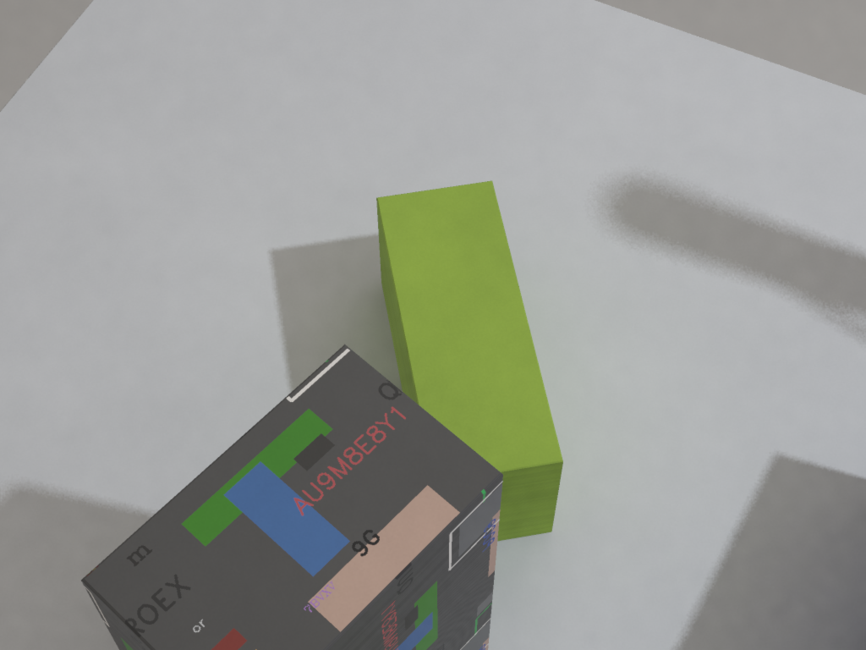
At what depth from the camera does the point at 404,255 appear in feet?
1.847

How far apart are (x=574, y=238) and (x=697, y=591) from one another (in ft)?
0.552

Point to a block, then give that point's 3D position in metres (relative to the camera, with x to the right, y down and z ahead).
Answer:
(470, 341), at (0.014, 0.006, 0.543)

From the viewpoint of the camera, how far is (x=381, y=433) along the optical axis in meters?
0.408

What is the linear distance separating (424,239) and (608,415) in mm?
107

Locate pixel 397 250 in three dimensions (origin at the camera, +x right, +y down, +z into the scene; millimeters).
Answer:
(-14, -29, 564)

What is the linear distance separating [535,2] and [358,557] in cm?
40.1

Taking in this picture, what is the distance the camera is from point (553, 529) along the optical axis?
57.0 centimetres

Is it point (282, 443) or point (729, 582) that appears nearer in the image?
point (282, 443)

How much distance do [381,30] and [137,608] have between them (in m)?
0.395

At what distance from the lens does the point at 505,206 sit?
2.140 ft

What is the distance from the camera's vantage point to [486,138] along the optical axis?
672 mm

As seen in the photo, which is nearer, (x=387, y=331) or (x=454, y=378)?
(x=454, y=378)

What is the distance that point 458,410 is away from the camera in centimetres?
52.7

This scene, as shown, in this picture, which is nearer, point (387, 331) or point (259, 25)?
point (387, 331)

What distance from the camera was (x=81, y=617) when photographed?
552 mm

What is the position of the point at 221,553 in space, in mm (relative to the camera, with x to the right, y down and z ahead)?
(-56, 61, 390)

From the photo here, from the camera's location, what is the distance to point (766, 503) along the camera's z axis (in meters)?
0.576
